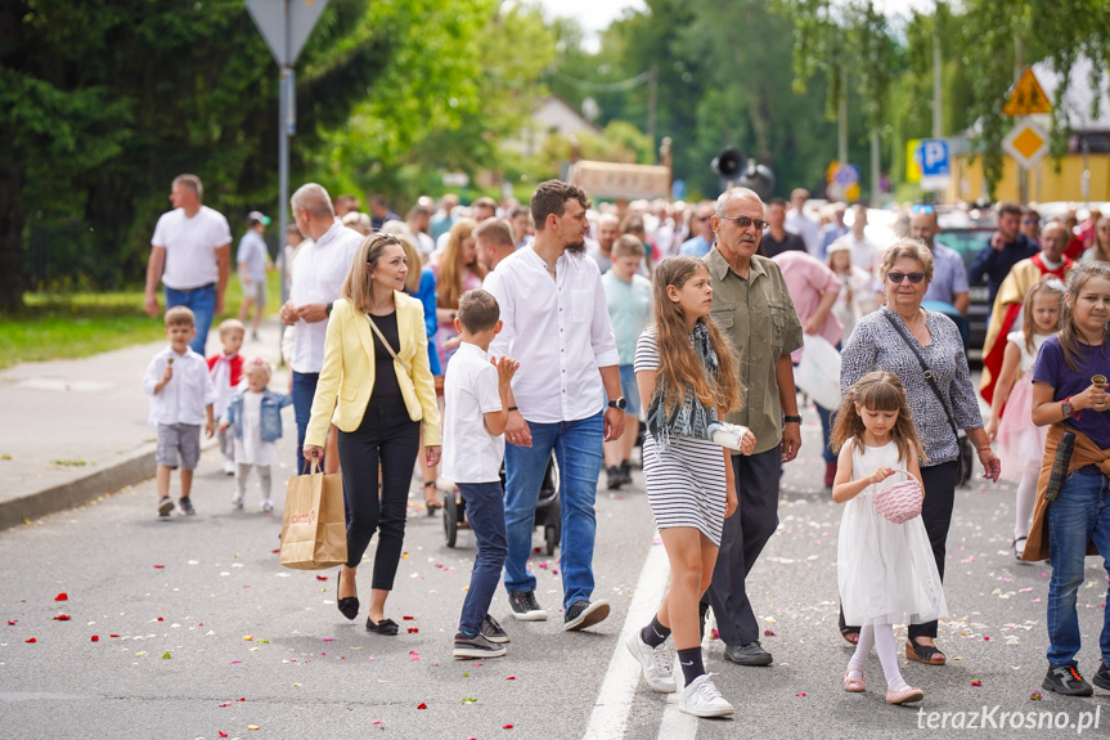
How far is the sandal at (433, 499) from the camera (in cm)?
2009.4
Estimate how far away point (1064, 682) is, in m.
11.727
